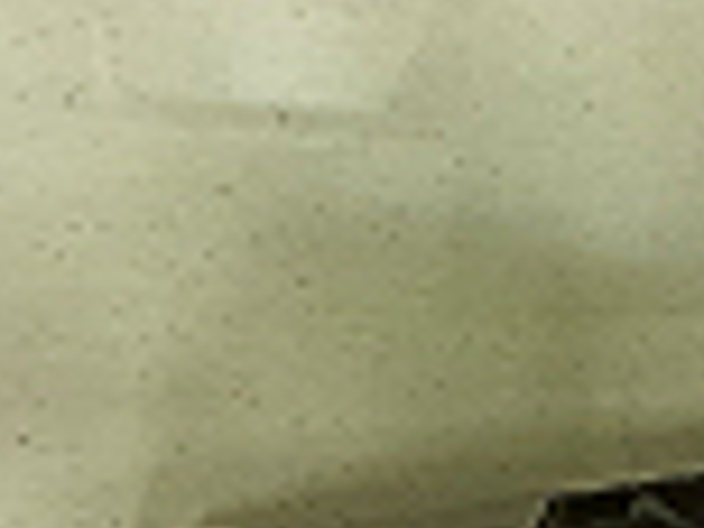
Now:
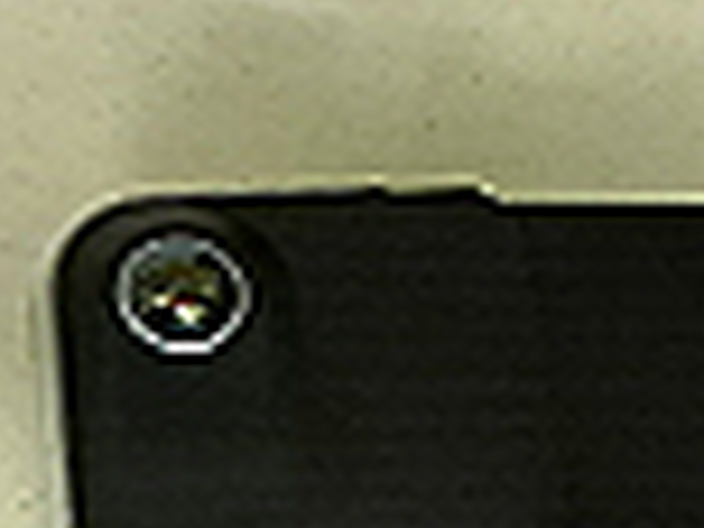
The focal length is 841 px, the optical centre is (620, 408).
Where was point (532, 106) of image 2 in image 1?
[621, 297]
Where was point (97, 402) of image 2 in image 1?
out of view
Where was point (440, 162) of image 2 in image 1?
[522, 372]
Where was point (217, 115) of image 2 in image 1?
[266, 339]
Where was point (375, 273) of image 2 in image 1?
out of view
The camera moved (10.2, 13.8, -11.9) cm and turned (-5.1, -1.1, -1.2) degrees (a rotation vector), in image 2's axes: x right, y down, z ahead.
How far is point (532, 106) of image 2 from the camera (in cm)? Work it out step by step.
Same point in image 1: (621, 297)
Lens distortion: small
Corrected for the turn = (621, 297) rotated by (5.1, 1.1, 1.2) degrees = (640, 220)
Disparity in y = 220 - 106 = 114 px
Pixels from centre = 220 - 408 = -188 px
Depth = (focal length × move down - pixels from centre × move ahead) / disparity = (841 × 13.8 - (-188) × (-11.9)) / 114 = (11605.8 - 2237.2) / 114 = 9368.6 / 114 = 82.2 cm
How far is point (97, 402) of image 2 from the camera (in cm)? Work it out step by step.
Same point in image 1: out of view, so can't triangulate
Depth by eye ≈ 38.1 cm
